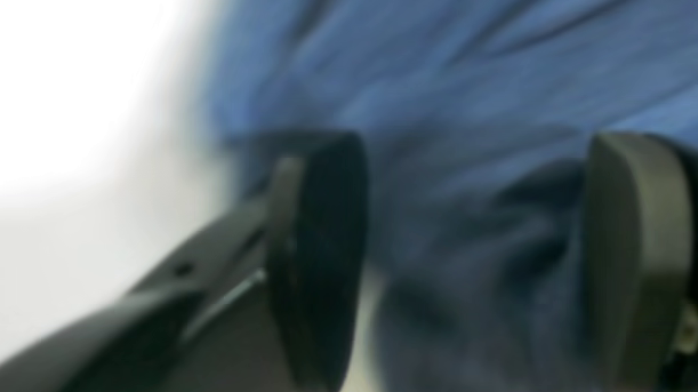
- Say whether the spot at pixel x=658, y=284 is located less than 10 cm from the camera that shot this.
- yes
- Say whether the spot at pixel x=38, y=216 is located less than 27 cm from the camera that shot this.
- yes
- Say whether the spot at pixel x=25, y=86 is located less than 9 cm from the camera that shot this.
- no
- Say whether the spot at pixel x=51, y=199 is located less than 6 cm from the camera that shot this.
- no
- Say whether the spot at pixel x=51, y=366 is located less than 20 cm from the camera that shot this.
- yes
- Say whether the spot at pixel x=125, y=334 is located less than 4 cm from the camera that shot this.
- no
